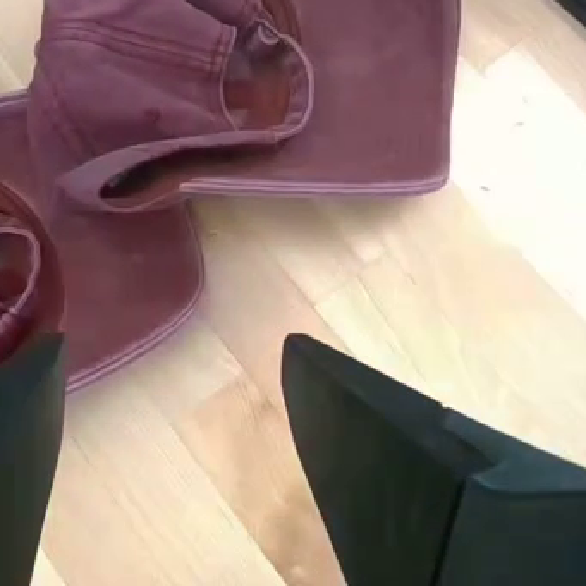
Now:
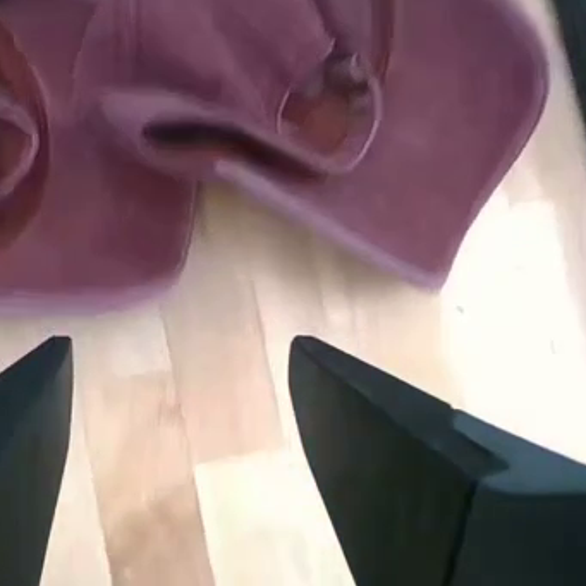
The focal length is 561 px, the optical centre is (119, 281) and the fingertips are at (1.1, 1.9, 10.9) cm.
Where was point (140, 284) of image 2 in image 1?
[175, 313]
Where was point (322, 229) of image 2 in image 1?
[303, 192]
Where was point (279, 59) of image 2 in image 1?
[197, 65]
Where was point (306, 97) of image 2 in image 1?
[242, 80]
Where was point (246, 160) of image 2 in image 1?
[207, 167]
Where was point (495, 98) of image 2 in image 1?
out of view
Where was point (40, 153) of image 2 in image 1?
[43, 247]
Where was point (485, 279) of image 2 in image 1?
[493, 149]
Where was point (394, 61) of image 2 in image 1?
[299, 9]
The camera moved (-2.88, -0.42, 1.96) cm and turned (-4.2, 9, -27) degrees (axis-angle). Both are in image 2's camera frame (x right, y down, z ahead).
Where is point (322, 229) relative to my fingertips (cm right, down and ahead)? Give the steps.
Match in image 1: (303, 192)
Lens distortion: small
Corrected for the turn = (303, 192) rotated by (4.2, -9, 27) degrees = (242, 226)
Parallax in x = 242 − 322 = -80 px
Pixels from centre = 242 − 119 = 123 px
Depth = (focal length × move right − pixels from centre × move ahead) / parallax = (561 × (-2.88) − 123 × 1.96) / (-80) = (-1615.68 − 241.08) / (-80) = -1856.76 / (-80) = 23.2 cm
Right of the camera = (x − centre x) × depth / focal length = (322 − 119) × 23.2 / 561 = 8.4 cm
Down from the camera = (y − centre y) × depth / focal length = (229 − 281) × 23.2 / 561 = -2.2 cm
From the fingertips = (right, down, depth) − fingertips = (8.4, -2.2, 23.2) − (1.1, 1.9, 10.9) = (7.3, -4.1, 12.3) cm
If I closed now, would that point be between the fingertips? no
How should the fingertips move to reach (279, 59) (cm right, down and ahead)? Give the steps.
Match in image 1: (197, 65)
Lens distortion: small
Corrected for the turn = (197, 65) rotated by (4.2, -9, 27) degrees = (212, 63)
Parallax in x = 212 − 279 = -67 px
Pixels from centre = 212 − 119 = 93 px
Depth = (focal length × move right − pixels from centre × move ahead) / parallax = (561 × (-2.88) − 93 × 1.96) / (-67) = (-1615.68 − 182.28) / (-67) = -1797.96 / (-67) = 26.8 cm
Right of the camera = (x − centre x) × depth / focal length = (279 − 119) × 26.8 / 561 = 7.6 cm
Down from the camera = (y − centre y) × depth / focal length = (59 − 281) × 26.8 / 561 = -10.6 cm
From the fingertips = (right, down, depth) − fingertips = (7.6, -10.6, 26.8) − (1.1, 1.9, 10.9) = (6.5, -12.5, 15.9) cm
If I closed now, would that point be between the fingertips? no
